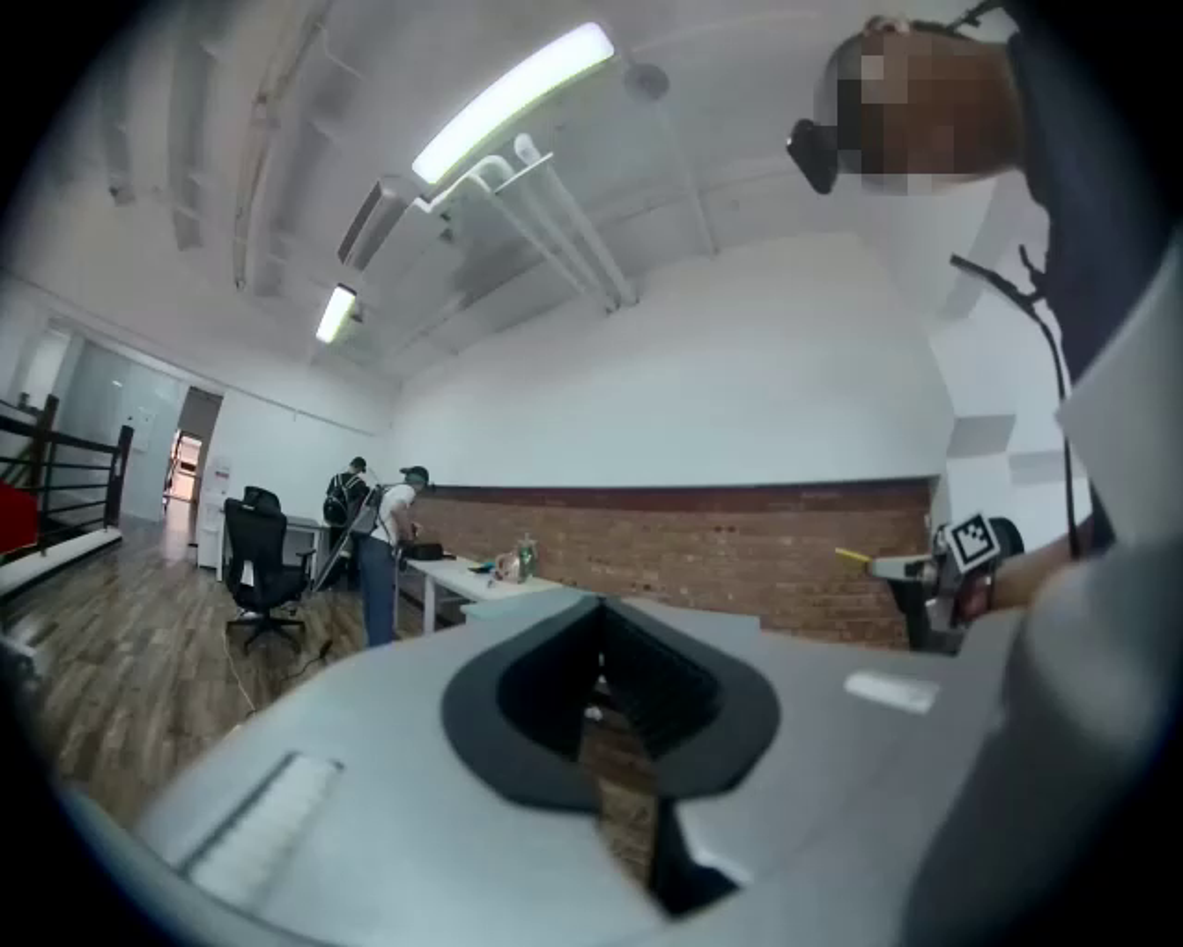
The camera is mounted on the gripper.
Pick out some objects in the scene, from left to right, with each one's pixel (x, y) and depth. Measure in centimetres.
black bag: [427, 550], 200.4 cm
green bottle: [527, 555], 188.4 cm

